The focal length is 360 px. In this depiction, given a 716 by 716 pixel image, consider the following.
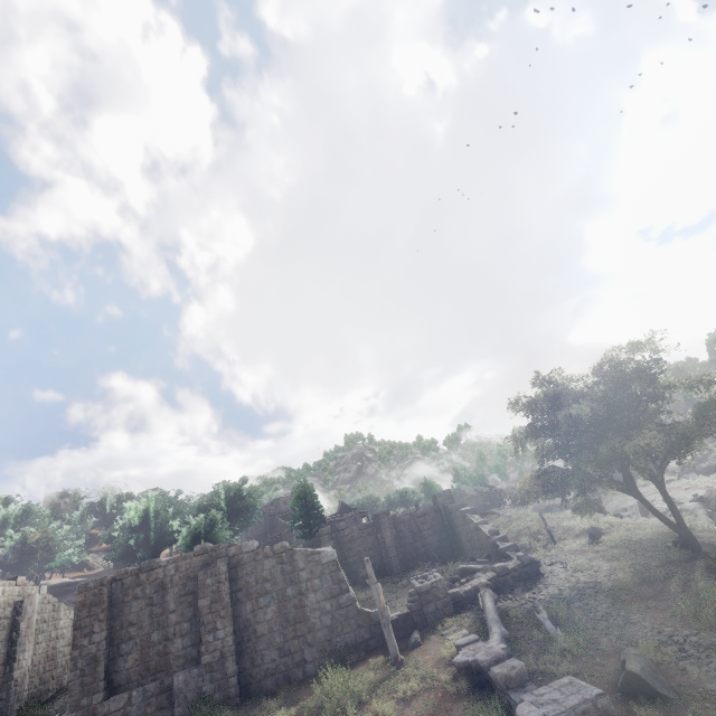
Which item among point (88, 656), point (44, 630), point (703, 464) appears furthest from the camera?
point (703, 464)

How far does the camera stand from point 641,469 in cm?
1612

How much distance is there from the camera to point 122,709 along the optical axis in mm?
13828

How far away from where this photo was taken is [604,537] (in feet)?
68.1

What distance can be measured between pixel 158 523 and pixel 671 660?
57854 mm

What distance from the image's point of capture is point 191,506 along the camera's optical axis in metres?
55.3

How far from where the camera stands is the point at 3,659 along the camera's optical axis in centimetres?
1734

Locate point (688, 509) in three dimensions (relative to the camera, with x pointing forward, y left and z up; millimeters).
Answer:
(42250, -39015, -17890)

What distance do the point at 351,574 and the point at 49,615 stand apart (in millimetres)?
17996

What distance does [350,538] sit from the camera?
25734mm

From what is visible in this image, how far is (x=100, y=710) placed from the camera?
45.0 ft

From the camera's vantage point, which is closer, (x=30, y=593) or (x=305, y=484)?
(x=30, y=593)

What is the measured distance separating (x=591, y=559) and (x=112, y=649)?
73.0ft

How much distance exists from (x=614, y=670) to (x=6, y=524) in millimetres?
90390

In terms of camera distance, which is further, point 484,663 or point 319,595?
point 319,595

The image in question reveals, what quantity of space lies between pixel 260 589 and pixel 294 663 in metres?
3.18

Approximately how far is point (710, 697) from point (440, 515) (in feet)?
62.9

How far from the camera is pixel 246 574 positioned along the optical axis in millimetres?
16391

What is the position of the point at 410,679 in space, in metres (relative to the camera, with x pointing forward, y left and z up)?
(12.07, -1.75, -10.84)

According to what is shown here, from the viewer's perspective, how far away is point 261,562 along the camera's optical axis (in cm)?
1666

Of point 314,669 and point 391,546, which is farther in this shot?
point 391,546

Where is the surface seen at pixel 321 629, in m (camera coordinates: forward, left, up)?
(15.52, 1.58, -11.76)

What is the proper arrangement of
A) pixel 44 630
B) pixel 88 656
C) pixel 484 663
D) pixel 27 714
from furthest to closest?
pixel 44 630 → pixel 27 714 → pixel 88 656 → pixel 484 663
